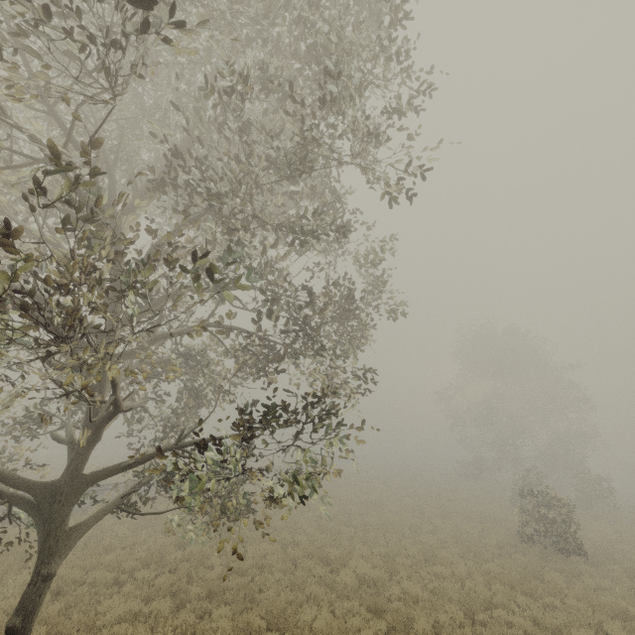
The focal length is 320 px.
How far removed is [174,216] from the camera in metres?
13.5

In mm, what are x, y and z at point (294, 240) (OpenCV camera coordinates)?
(-491, -1620, 6688)

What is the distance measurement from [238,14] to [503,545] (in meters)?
22.6

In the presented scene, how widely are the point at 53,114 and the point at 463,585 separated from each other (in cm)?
1847

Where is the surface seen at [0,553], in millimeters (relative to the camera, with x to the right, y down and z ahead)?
(-7289, 5419, 7301)

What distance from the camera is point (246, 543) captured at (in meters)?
14.0

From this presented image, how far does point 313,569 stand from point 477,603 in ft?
17.4

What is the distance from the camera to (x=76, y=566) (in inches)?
435

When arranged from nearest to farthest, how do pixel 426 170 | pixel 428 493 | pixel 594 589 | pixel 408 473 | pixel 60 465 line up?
pixel 426 170, pixel 594 589, pixel 428 493, pixel 60 465, pixel 408 473

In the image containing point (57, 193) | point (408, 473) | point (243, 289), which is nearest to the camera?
point (57, 193)

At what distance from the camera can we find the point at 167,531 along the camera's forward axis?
28.3 feet

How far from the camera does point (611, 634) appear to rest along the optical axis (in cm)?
878

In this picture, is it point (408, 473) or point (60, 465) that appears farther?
point (408, 473)

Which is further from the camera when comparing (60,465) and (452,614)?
(60,465)

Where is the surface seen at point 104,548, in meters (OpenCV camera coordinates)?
(-8.39, 9.09, 12.52)

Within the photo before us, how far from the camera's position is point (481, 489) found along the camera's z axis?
32.5 metres

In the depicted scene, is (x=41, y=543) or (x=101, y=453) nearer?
(x=41, y=543)

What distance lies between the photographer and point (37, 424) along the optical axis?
9312mm

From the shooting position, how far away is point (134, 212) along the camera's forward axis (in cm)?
821
